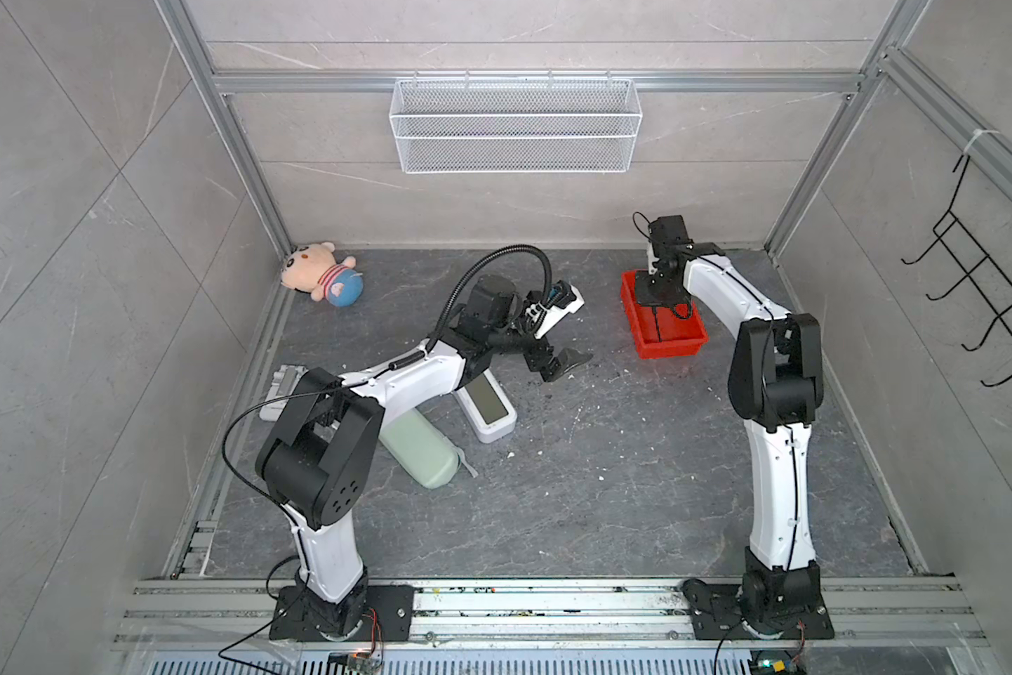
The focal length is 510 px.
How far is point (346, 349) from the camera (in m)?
1.06
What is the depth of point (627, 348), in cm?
105.4
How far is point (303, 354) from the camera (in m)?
1.04
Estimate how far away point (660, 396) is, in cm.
98.6
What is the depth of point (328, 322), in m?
1.10
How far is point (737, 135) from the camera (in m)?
1.05
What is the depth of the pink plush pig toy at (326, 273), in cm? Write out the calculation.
Actual size ~ 18.4 cm
Endpoints: (287, 254), (364, 292)
Size in the image = sqrt((364 - 287)**2 + (292 - 254)**2) = 86 px
Distance from the camera = focal length * actual size / size in the image = 510 * 18.4 / 86 = 109.1 cm
